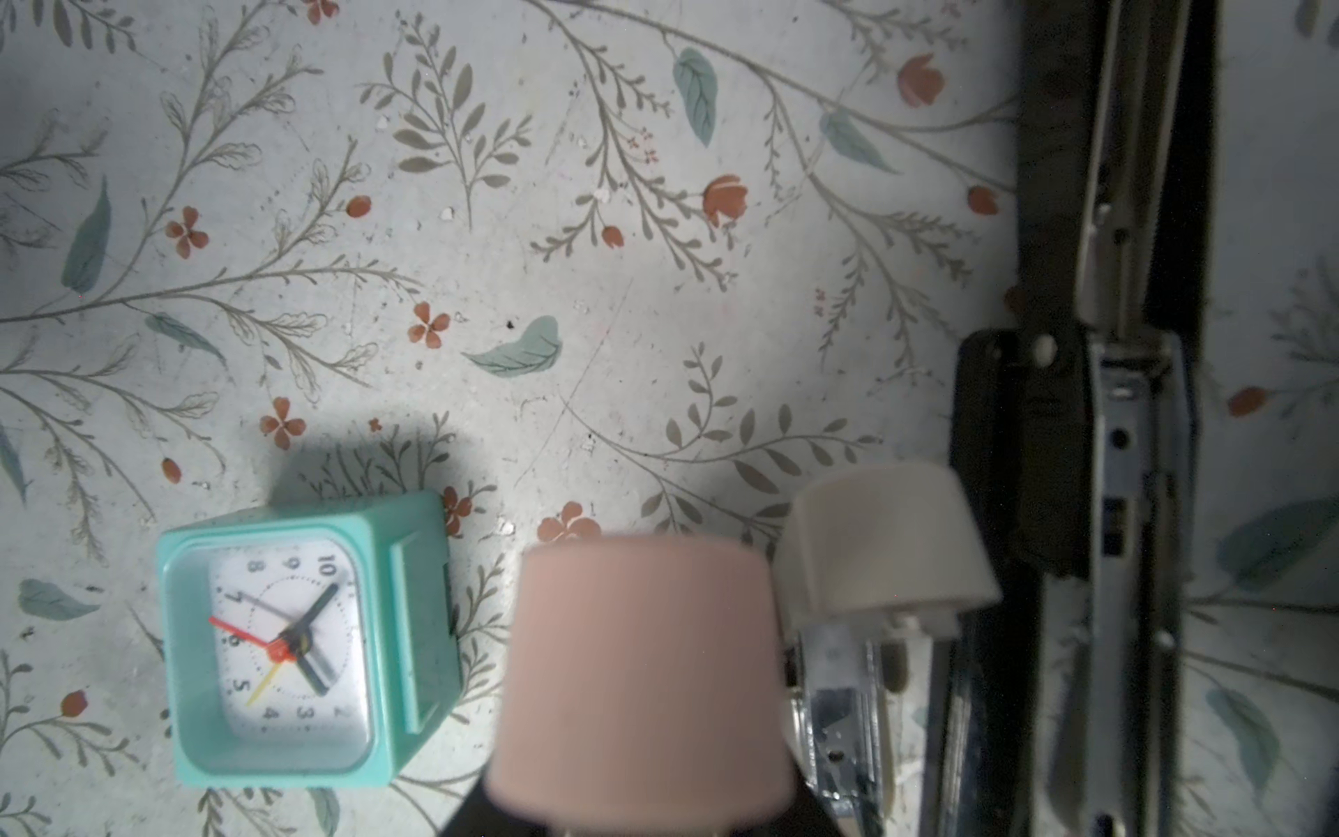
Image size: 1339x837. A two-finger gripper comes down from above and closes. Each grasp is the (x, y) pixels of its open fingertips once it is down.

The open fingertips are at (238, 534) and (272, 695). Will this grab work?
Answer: No

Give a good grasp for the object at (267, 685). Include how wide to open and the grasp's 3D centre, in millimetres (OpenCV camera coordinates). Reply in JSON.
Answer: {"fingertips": [[417, 440], [467, 760]], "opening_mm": 84, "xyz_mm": [-55, 50, 129]}

